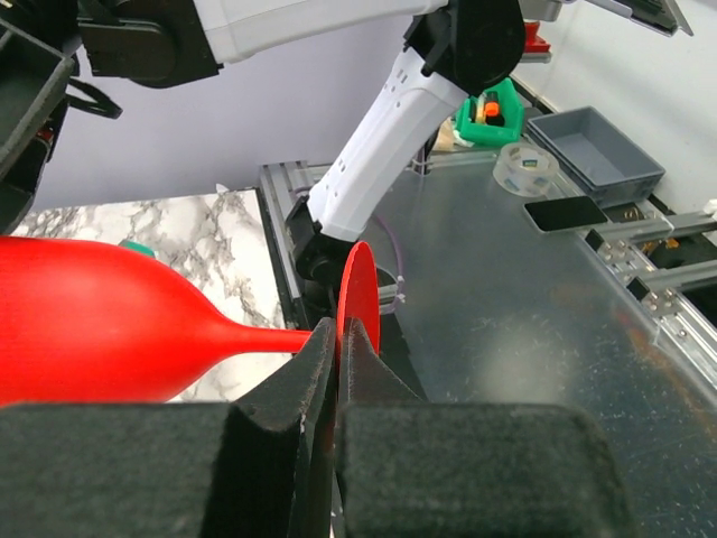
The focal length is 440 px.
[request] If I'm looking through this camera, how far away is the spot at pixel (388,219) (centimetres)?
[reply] The depth is 73.0 cm.
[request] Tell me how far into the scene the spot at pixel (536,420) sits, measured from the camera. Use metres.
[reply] Its depth is about 0.033 m.
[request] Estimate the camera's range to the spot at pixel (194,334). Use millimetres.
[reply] Depth: 166 mm.
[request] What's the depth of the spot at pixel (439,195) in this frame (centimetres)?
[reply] I'd estimate 78.9 cm.
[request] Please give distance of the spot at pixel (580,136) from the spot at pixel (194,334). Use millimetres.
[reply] Looks like 2894 mm.
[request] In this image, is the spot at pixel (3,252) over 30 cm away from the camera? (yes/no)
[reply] No
